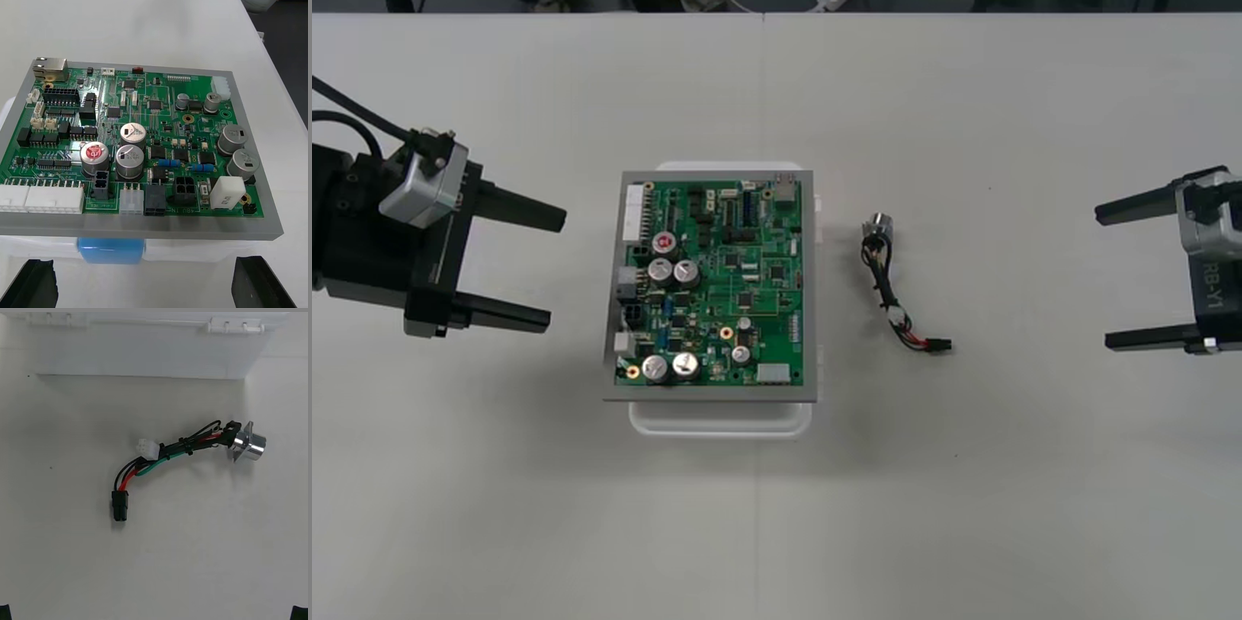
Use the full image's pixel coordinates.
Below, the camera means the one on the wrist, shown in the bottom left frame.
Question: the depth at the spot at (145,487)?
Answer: 30.2 centimetres

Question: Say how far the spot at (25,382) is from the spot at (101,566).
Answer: 20.9 centimetres

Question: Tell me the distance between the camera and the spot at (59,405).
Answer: 32.6 centimetres

